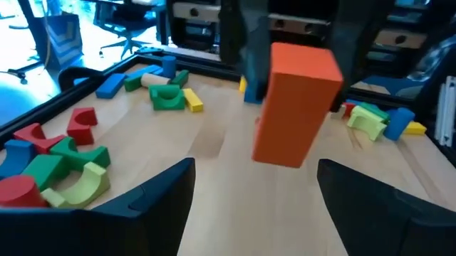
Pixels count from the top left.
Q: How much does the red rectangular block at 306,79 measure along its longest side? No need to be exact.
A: roughly 0.06 m
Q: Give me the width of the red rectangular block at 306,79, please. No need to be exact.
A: roughly 0.03 m
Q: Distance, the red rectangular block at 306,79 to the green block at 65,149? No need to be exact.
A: roughly 0.31 m
